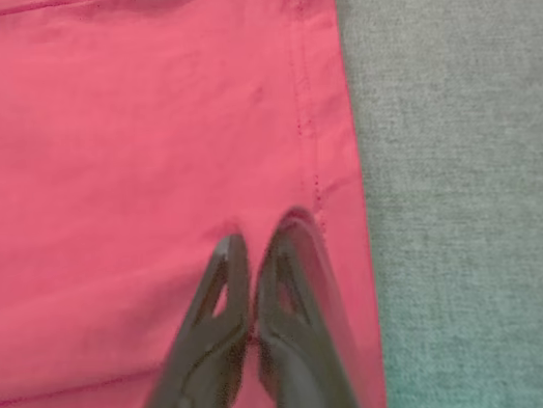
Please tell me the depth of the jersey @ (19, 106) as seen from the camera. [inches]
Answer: 7.0 inches
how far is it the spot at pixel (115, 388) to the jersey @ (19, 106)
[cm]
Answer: 10.8 centimetres
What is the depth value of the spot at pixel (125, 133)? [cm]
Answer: 16.8 centimetres
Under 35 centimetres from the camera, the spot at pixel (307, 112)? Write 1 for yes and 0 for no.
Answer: 1
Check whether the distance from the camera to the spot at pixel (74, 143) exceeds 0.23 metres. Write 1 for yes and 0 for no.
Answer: 0
